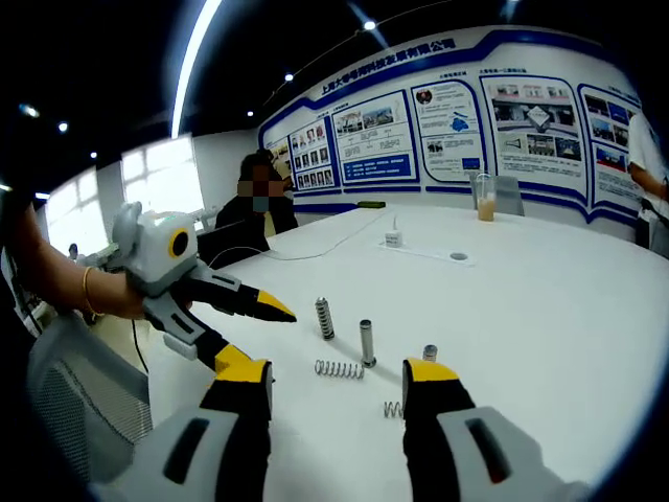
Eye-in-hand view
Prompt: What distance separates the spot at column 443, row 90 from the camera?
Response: 1.49 m

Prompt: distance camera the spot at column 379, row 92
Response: 1.99 m

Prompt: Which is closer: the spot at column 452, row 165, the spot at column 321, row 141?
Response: The spot at column 452, row 165

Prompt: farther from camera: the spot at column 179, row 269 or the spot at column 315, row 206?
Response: The spot at column 315, row 206

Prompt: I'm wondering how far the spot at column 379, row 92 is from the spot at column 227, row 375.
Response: 2.80 m

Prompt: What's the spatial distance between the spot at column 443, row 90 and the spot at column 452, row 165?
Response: 0.80 m

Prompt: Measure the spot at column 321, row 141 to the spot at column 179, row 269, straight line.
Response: 3.34 m

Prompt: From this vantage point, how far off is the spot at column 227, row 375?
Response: 0.08 m

